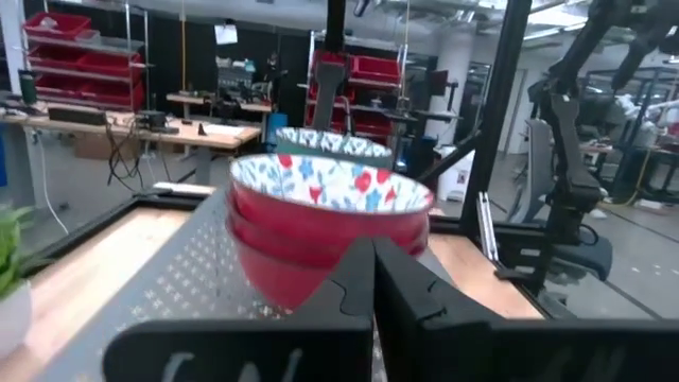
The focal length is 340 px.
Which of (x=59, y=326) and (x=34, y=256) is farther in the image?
(x=34, y=256)

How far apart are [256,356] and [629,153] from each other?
5.627 meters

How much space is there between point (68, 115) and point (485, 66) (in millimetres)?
4179

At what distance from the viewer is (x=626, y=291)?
2396 mm

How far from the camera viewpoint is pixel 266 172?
0.228 meters

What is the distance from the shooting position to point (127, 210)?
0.685 m

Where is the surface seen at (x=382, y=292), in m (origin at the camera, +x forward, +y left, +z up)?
(0.082, -0.010, -0.023)

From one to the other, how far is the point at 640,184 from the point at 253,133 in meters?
4.779

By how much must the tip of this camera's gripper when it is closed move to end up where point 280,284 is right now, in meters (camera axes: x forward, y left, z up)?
(0.054, 0.040, -0.024)

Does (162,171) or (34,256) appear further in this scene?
(162,171)

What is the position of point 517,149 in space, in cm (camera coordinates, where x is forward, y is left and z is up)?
(448.3, -229.3, 60.0)

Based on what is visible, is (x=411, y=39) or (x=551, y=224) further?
(x=411, y=39)

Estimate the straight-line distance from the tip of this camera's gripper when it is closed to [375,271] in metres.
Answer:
0.029

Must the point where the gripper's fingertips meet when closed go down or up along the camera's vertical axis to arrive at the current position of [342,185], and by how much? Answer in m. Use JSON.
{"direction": "up", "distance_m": 0.026}

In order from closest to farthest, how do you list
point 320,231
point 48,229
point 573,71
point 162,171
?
point 320,231, point 573,71, point 48,229, point 162,171

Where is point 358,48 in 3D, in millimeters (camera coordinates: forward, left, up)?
(4687, -215, 2005)

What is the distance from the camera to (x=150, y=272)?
23.0 centimetres

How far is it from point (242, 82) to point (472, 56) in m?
3.065

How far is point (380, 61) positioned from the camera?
180.89 inches

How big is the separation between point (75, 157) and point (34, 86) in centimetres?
159.9

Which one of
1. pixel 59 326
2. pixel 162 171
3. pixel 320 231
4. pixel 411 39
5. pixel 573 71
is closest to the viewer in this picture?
pixel 320 231

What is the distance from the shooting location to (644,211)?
434.0 centimetres

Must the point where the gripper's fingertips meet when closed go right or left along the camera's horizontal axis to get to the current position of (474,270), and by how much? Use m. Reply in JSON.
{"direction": "right", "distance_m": 0.234}

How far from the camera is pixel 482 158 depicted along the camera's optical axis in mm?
745

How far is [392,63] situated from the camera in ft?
15.073

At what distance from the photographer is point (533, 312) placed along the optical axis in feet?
1.706

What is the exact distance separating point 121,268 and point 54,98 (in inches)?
205.93
